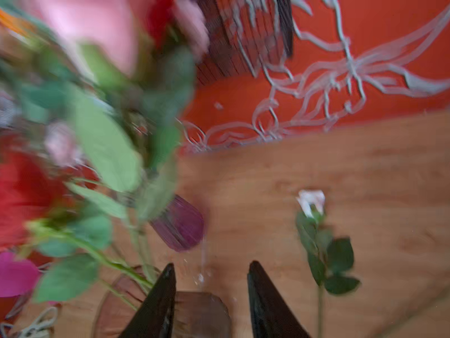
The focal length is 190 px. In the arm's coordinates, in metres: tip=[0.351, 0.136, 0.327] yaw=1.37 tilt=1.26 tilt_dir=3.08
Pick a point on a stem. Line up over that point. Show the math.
Stem: pixel (119, 295)
Spot straight below the gripper: (290, 329)
Offset right in the picture ≈ -0.167 m
Offset up in the picture ≈ 0.022 m
Picture right, in the arm's axes = (cos(yaw), sin(yaw)) = (cos(1.37), sin(1.37)) = (0.199, 0.980)
Picture up, in the arm's axes = (-sin(yaw), cos(yaw)) = (-0.980, 0.199)
Move = offset right × picture right + offset up × picture up = -0.167 × (0.199, 0.980) + 0.022 × (-0.980, 0.199) = (-0.055, -0.159) m
New position = tip + move = (0.351, 0.136) + (-0.055, -0.159) = (0.296, -0.023) m
Distance to move = √((-0.055)² + (-0.159)²) = 0.168 m
Lined up before moving (within 0.02 m)? 0.168 ≥ 0.02, so no
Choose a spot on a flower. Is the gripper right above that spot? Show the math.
Flower: pixel (12, 197)
Spot straight below the gripper: (290, 329)
Offset right in the picture ≈ -0.135 m
Offset up in the picture ≈ 0.049 m
Picture right, in the arm's axes = (cos(yaw), sin(yaw)) = (cos(1.37), sin(1.37)) = (0.199, 0.980)
Picture up, in the arm's axes = (-sin(yaw), cos(yaw)) = (-0.980, 0.199)
Move = offset right × picture right + offset up × picture up = -0.135 × (0.199, 0.980) + 0.049 × (-0.980, 0.199) = (-0.075, -0.123) m
New position = tip + move = (0.351, 0.136) + (-0.075, -0.123) = (0.276, 0.013) m
Distance to move = √((-0.075)² + (-0.123)²) = 0.144 m
Lined up (within 0.02 m)? 0.144 ≥ 0.02, so no
